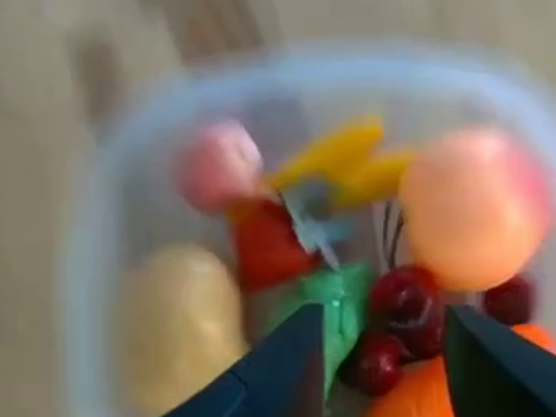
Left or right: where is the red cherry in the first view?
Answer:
Right
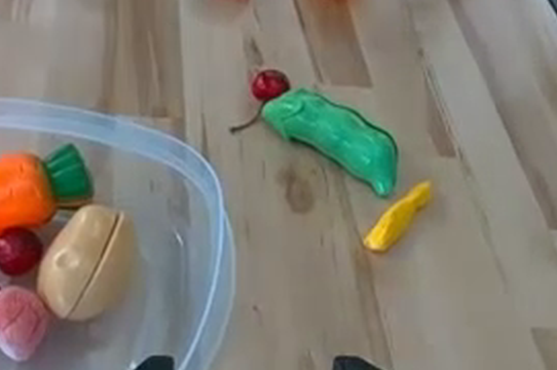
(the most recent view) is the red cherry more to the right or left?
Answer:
Left
